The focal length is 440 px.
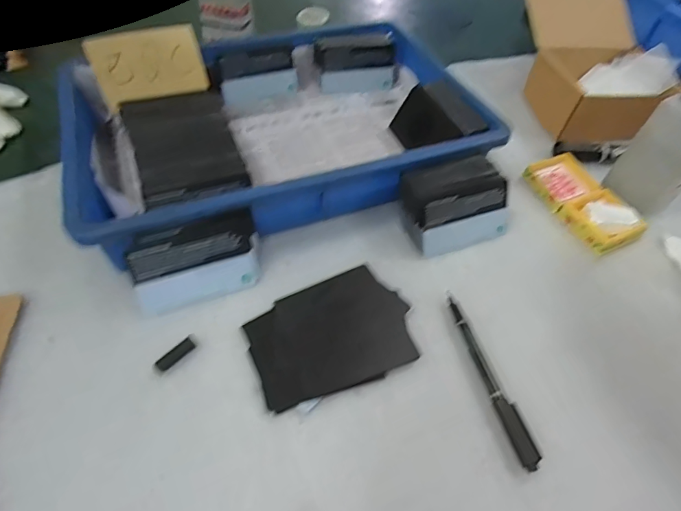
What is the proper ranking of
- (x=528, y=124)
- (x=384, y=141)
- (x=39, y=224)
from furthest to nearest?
(x=528, y=124) → (x=384, y=141) → (x=39, y=224)

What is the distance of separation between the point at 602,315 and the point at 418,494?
8.23 inches

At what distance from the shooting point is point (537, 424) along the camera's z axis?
0.959 feet

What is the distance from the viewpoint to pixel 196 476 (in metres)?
0.265

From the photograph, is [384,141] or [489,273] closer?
[489,273]

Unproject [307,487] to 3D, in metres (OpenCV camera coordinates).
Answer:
(-0.020, 0.139, 0.261)

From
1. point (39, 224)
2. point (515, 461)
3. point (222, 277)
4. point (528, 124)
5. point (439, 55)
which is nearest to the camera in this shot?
point (515, 461)

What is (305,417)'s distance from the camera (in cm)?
28.7

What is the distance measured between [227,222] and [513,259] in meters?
0.240

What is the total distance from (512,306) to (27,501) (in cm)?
34.6

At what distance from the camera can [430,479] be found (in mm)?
269

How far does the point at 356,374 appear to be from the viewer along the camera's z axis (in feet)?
1.002

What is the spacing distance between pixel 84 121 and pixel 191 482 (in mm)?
326

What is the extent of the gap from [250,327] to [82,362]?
11.6 cm

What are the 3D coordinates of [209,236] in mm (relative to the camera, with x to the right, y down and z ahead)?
(-99, -14, 329)

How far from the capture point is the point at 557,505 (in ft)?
0.872

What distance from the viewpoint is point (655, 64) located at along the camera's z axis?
48.3cm

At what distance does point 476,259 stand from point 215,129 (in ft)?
0.847

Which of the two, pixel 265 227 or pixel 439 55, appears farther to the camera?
pixel 439 55

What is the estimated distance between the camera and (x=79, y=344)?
312mm

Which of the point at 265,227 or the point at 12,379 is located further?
the point at 265,227

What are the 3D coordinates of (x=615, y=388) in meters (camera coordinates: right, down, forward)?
(0.199, 0.096, 0.315)

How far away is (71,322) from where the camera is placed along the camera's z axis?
323 mm
